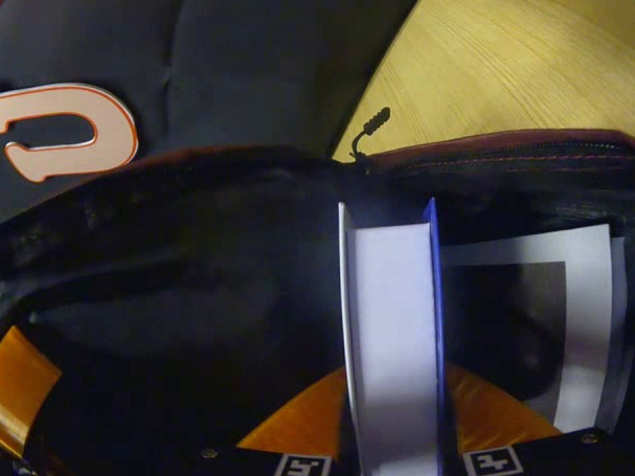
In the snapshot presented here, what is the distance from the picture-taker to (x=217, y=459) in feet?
0.222

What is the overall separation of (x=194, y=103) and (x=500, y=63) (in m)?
0.388

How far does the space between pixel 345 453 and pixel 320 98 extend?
494 millimetres

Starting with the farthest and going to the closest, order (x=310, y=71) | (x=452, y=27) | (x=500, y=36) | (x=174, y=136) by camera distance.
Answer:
1. (x=174, y=136)
2. (x=310, y=71)
3. (x=452, y=27)
4. (x=500, y=36)

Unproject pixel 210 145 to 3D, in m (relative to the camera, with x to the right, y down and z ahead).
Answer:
(-0.181, -0.167, 0.520)

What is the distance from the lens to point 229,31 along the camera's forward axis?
0.319 metres

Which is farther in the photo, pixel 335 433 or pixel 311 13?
pixel 311 13

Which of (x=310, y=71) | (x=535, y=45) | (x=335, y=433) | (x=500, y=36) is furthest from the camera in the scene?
(x=310, y=71)

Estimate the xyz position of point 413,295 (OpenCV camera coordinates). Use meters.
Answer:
(0.034, 0.023, 0.115)

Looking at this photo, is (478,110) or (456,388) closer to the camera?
(456,388)

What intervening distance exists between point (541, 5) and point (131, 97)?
1.584 ft

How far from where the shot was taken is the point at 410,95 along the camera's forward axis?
36.6cm

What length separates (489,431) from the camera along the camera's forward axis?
0.075 meters

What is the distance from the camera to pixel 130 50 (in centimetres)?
29.7

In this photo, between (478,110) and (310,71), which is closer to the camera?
(478,110)

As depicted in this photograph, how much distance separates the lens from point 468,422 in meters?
0.083

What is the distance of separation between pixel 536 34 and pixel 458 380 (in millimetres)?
282

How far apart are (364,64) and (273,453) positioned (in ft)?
1.627

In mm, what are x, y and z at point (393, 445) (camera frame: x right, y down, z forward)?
(24, 91, 104)

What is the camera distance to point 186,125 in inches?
18.10

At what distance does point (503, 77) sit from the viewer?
0.225m

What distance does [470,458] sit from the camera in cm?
6.0

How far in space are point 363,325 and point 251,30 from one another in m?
0.389
